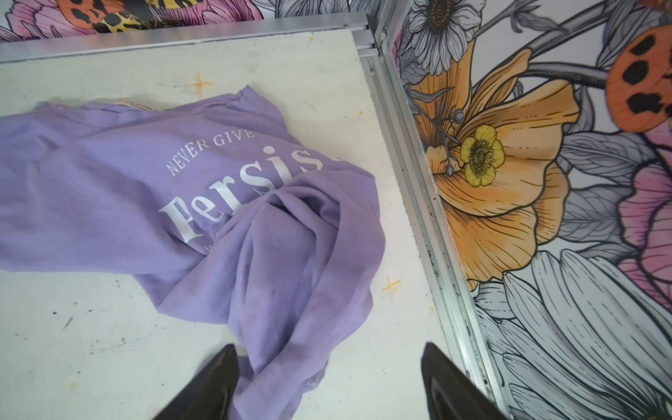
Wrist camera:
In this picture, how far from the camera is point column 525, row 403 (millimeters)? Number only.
286

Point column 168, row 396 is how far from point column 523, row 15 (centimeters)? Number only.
44

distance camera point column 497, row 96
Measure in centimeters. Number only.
24

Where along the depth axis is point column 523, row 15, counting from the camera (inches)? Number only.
8

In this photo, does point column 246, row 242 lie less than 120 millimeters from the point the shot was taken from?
No

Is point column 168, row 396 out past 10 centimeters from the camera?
Yes

